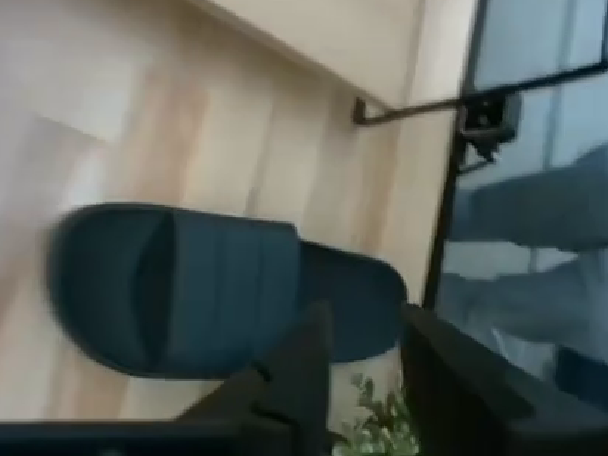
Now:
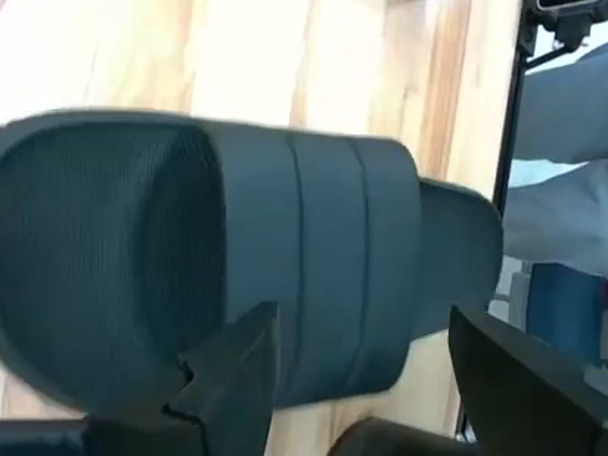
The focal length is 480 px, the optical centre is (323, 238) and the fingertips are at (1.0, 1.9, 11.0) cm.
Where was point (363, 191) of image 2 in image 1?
[259, 249]
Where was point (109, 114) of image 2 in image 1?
[131, 205]
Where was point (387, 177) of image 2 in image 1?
[275, 243]
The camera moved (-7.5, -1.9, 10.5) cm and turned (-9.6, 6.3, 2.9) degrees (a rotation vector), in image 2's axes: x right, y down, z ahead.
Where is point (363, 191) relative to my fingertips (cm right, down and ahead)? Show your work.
Same point in image 1: (259, 249)
Lens distortion: small
Without the rotation = (259, 249) rotated by (9.6, -6.3, -2.9) degrees = (202, 172)
Parallax in x = 202 - 363 = -161 px
Pixels from centre = 202 - 323 = -121 px
Depth = (focal length · move right - pixels from centre · move ahead) / parallax = (480 · (-7.5) - (-121) · 10.5) / (-161) = (-3600 - (-1270.5)) / (-161) = -2329.5 / (-161) = 14.5 cm
Right of the camera = (x - centre x) · depth / focal length = (363 - 323) · 14.5 / 480 = 1.2 cm
Down from the camera = (y - centre y) · depth / focal length = (191 - 238) · 14.5 / 480 = -1.4 cm
Offset = (right, down, depth) - fingertips = (1.2, -1.4, 14.5) - (1.0, 1.9, 11.0) = (0.2, -3.3, 3.5) cm
Would closing now pinch that exact spot? no
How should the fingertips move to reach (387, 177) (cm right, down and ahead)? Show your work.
Same point in image 1: (275, 243)
Lens distortion: small
Without the rotation = (275, 243) rotated by (9.6, -6.3, -2.9) degrees = (218, 165)
Parallax in x = 218 - 387 = -169 px
Pixels from centre = 218 - 323 = -105 px
Depth = (focal length · move right - pixels from centre · move ahead) / parallax = (480 · (-7.5) - (-105) · 10.5) / (-169) = (-3600 - (-1102.5)) / (-169) = -2497.5 / (-169) = 14.8 cm
Right of the camera = (x - centre x) · depth / focal length = (387 - 323) · 14.8 / 480 = 2.0 cm
Down from the camera = (y - centre y) · depth / focal length = (177 - 238) · 14.8 / 480 = -1.9 cm
Offset = (right, down, depth) - fingertips = (2.0, -1.9, 14.8) - (1.0, 1.9, 11.0) = (1.0, -3.8, 3.8) cm
Would closing now pinch that exact spot? no
